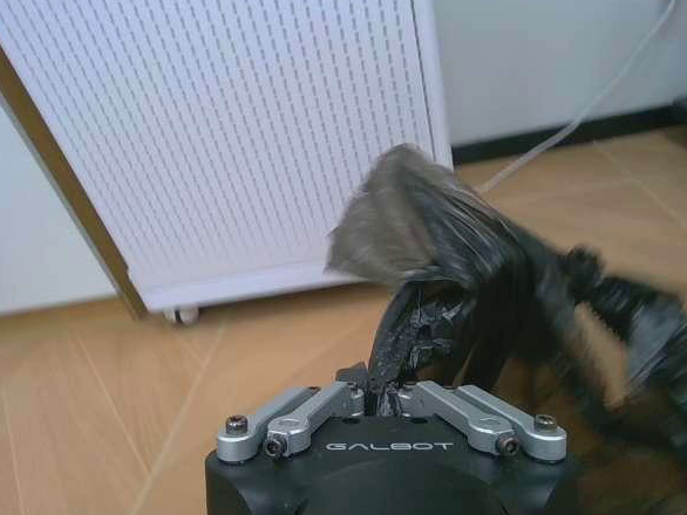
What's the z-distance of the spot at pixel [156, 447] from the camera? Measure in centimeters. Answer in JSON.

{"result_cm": 60.9}

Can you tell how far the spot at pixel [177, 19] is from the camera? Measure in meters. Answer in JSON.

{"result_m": 0.570}

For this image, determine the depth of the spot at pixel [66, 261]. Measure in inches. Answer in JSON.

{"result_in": 33.0}

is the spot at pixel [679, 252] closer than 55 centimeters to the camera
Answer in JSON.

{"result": false}

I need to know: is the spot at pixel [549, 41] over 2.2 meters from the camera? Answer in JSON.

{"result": false}

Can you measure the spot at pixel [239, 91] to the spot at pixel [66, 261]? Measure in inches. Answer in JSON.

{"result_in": 19.1}

